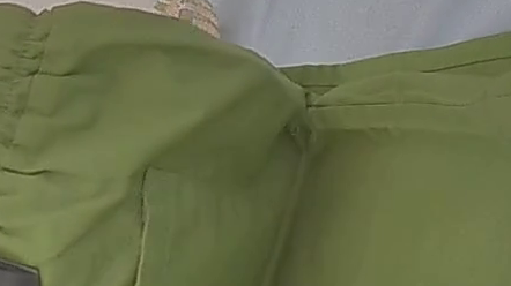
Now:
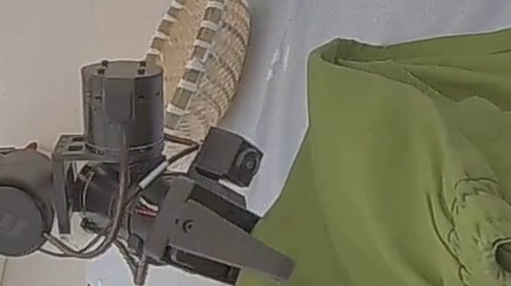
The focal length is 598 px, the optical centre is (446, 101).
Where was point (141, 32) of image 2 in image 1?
hidden
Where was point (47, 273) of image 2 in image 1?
out of view
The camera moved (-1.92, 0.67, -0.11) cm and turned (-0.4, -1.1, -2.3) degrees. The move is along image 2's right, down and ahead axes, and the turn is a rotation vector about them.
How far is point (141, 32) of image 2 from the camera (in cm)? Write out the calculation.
Same point in image 1: hidden, so can't triangulate
Depth ≈ 268.8 cm
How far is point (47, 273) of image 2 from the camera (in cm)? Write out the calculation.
Same point in image 1: out of view, so can't triangulate
Depth ≈ 297.9 cm
